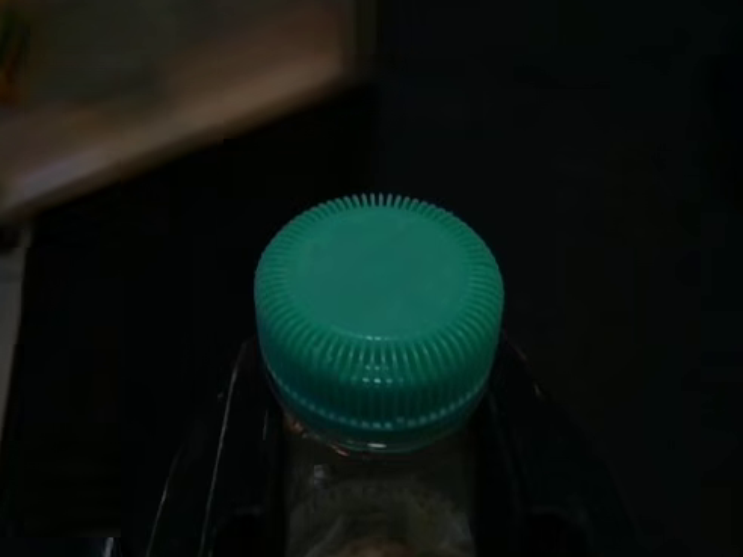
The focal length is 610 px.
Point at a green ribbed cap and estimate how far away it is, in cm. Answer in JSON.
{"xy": [379, 290], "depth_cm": 7.1}
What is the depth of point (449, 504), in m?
0.080
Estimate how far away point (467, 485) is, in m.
0.080
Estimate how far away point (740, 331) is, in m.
0.489
